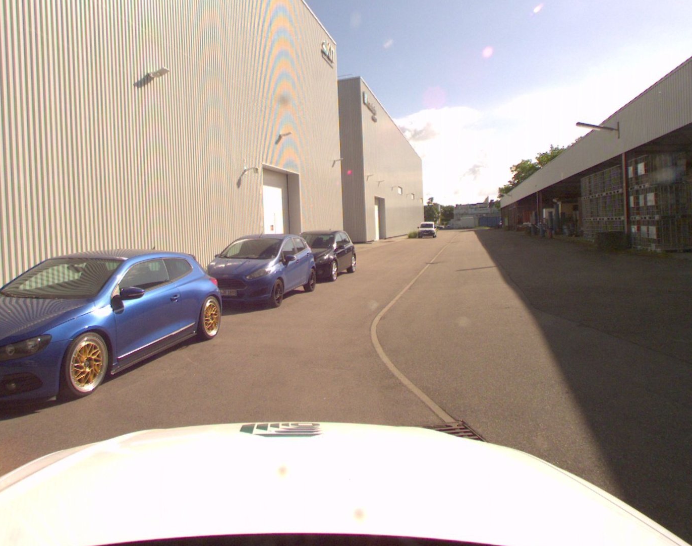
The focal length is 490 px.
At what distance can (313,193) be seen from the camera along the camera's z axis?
1115 inches

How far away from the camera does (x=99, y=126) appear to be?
36.2 ft

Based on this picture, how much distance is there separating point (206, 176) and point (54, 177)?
6.72 meters

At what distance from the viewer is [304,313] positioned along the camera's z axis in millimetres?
9275

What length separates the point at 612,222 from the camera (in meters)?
24.2

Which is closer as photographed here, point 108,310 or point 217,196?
point 108,310

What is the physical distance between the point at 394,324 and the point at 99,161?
811 centimetres

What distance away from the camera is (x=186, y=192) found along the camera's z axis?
14.9 metres

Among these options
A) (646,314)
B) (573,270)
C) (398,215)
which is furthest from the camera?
(398,215)

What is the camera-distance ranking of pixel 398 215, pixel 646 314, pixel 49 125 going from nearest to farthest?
pixel 646 314 < pixel 49 125 < pixel 398 215

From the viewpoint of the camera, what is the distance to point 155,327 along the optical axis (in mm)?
5672

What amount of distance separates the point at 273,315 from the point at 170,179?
7.38m

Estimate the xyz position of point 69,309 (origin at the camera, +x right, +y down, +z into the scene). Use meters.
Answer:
(-2.79, 0.37, 4.58)

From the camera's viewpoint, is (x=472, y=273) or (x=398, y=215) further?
(x=398, y=215)

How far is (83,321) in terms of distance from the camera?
4.54 m

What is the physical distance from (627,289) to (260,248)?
7.63 meters

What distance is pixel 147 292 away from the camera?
557cm

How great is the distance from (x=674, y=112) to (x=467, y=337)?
44.9ft

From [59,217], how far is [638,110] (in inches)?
782

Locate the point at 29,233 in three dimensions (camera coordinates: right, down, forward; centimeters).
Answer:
(-651, -77, 911)

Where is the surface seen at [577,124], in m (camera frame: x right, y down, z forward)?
(9.46, -6.23, 21.94)

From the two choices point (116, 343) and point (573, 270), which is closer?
point (116, 343)

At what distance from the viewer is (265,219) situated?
22.9m
